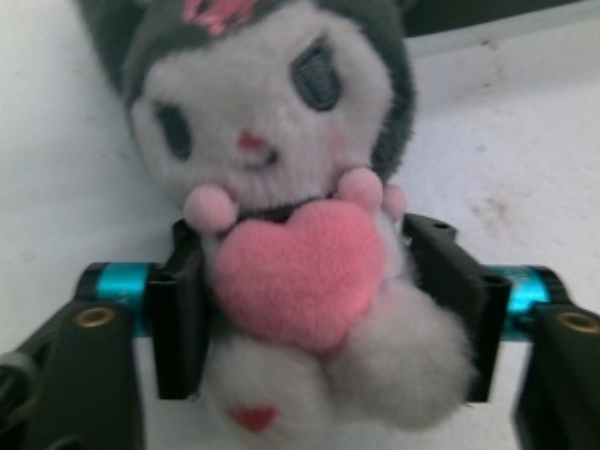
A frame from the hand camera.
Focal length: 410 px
Q: I want to know how far the plush at pixel <285, 188> is from the camera.
A: 7.6 cm.
Q: depth from camera for the spot at <252, 135>
A: 7.2 cm.
Q: I'd like the distance from the camera to the spot at <141, 132>.
A: 7.5 cm.
Q: Which is the more faraway one, the spot at <14, 385> or the spot at <92, 115>?
A: The spot at <92, 115>.
Q: So how far away from us is the spot at <235, 117> in this picture?
A: 7.1 cm.
Q: Is the spot at <499, 36> at less than 18 cm from the camera? True or false?
A: True.
